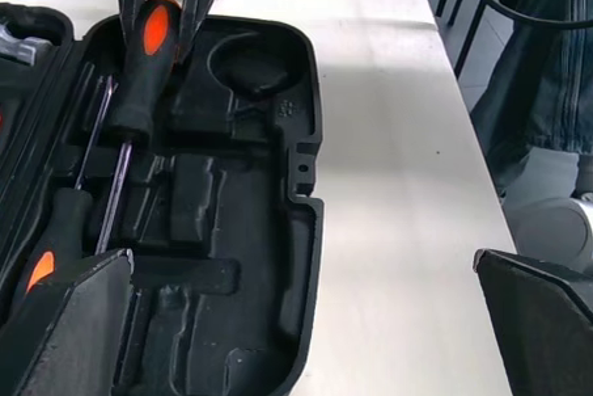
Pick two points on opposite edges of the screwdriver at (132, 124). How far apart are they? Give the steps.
Actual size ~ 2.3 cm
Edges: (109, 118), (151, 130)
Size in the image = sqrt((151 - 109)**2 + (130 - 118)**2) = 44 px
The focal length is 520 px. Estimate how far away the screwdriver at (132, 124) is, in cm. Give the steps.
Distance = focal length * actual size / size in the image = 520 * 2.3 / 44 = 27.2 cm
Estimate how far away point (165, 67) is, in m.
0.28
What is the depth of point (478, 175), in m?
0.29
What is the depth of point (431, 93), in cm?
32.5
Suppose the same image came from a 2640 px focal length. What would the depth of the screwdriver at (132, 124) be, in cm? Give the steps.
Distance = focal length * actual size / size in the image = 2640 * 2.3 / 44 = 138.0 cm
